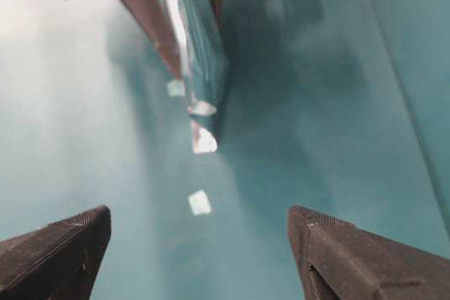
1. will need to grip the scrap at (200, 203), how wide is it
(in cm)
About 1.4 cm
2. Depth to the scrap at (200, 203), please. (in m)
About 0.370 m
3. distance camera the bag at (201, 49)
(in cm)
About 23.1 cm
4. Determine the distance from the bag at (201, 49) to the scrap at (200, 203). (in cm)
About 15.4 cm
